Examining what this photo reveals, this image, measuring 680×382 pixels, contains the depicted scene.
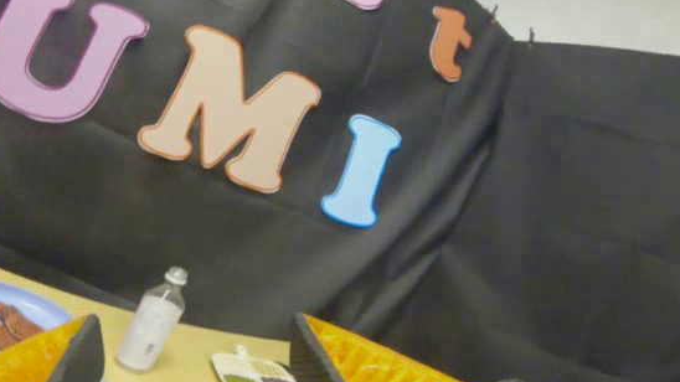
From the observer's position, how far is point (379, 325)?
1163mm

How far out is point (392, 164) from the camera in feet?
3.882

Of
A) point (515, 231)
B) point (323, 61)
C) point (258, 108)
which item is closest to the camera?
point (258, 108)

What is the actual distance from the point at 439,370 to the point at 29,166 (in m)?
1.257

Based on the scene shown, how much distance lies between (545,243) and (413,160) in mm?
541

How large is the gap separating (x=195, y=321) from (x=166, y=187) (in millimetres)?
373

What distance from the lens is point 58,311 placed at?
1.628ft

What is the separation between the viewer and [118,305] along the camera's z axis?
0.797 meters

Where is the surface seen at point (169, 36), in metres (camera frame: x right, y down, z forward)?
(-0.360, -0.396, 0.780)

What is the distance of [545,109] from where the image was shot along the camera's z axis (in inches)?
55.89

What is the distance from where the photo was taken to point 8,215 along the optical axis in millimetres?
627

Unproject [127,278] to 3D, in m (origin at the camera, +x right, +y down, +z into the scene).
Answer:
(-0.456, 0.234, 0.794)

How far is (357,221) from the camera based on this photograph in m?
1.105

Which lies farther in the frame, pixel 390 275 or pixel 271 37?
pixel 390 275

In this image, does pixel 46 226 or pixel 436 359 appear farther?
pixel 436 359

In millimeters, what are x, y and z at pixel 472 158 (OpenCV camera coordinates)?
(484, -122, 1410)

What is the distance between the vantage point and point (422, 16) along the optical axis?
127.6cm

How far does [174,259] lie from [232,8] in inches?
27.51

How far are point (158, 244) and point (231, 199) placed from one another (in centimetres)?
20.5

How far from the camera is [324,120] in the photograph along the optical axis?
1041 mm

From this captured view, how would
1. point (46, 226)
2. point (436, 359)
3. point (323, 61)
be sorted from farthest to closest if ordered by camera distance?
point (436, 359) > point (323, 61) > point (46, 226)

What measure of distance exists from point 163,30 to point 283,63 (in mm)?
312

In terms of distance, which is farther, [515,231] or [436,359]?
[515,231]
